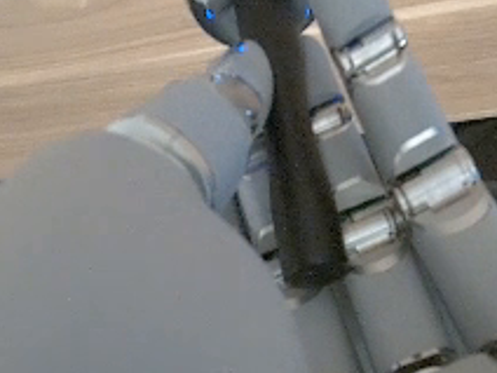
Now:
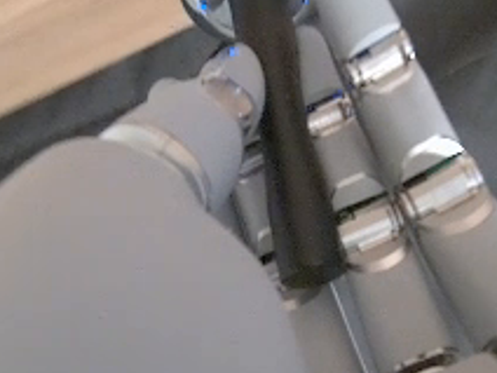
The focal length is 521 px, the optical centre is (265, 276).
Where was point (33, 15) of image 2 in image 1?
out of view
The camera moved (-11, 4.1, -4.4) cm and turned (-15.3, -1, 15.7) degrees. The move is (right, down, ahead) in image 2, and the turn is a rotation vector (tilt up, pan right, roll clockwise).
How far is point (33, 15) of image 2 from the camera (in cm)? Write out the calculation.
In image 1: out of view, so can't triangulate
Estimated depth ~ 46.5 cm
